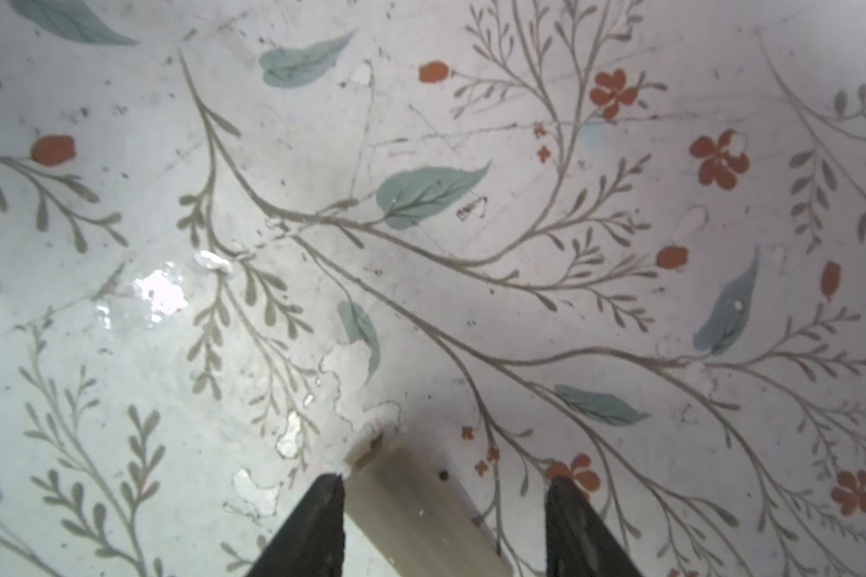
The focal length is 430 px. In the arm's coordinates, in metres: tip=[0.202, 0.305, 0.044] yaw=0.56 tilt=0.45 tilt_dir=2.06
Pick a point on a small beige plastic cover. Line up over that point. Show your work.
Small beige plastic cover: pixel (404, 508)
Going straight down, the gripper lands at: (435, 441)
Offset right in the picture ≈ -0.009 m
Offset up in the picture ≈ -0.016 m
Picture right, in the arm's axes = (cos(yaw), sin(yaw)) = (cos(0.56), sin(0.56)) = (0.847, 0.531)
Picture up, in the arm's axes = (-sin(yaw), cos(yaw)) = (-0.531, 0.847)
Move = offset right · picture right + offset up · picture up = -0.009 · (0.847, 0.531) + (-0.016) · (-0.531, 0.847) = (0.001, -0.018) m
Goal = tip + move = (0.202, 0.305) + (0.001, -0.018) = (0.203, 0.287) m
Length of the move = √(0.001² + (-0.018)²) = 0.018 m
Lined up before the move (within 0.02 m)? 0.018 < 0.02, so yes
